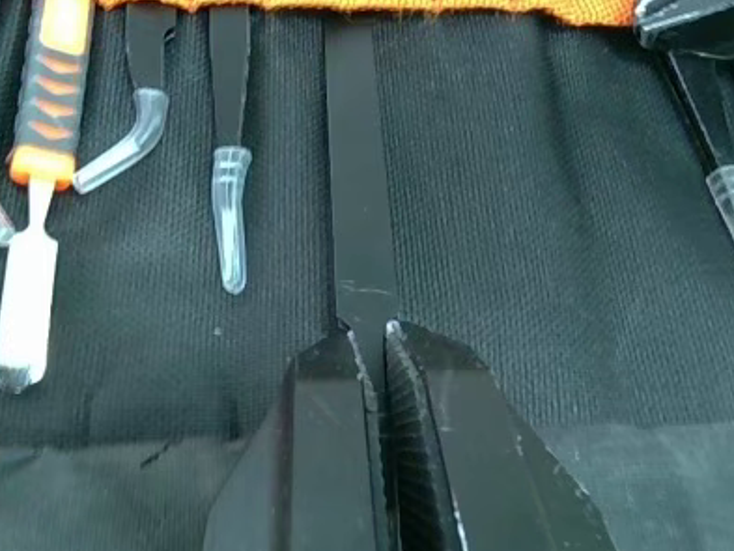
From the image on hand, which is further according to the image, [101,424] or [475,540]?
[101,424]

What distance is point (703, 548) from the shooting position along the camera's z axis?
0.11 m

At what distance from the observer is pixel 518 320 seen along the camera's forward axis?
123mm

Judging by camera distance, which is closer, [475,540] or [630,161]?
[475,540]

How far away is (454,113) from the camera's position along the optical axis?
141 mm

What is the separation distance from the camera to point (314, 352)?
89mm

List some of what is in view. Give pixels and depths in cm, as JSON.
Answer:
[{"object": "slim black tweezer", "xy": [353, 169], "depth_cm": 12.9}]

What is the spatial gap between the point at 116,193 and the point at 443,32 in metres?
0.07

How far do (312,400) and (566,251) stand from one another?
0.241ft

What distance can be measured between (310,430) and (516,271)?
67 millimetres

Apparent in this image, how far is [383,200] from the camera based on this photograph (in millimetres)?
127

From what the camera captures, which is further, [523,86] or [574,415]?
[523,86]

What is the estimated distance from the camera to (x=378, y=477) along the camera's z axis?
67 millimetres

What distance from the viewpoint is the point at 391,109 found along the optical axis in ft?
0.46

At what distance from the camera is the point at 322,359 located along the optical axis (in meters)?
0.09

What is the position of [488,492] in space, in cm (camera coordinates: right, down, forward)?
(1.1, 1.9, 6.5)

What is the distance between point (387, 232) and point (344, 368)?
0.148 feet

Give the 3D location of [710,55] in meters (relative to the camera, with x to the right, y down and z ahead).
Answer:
(0.071, -0.046, 0.158)
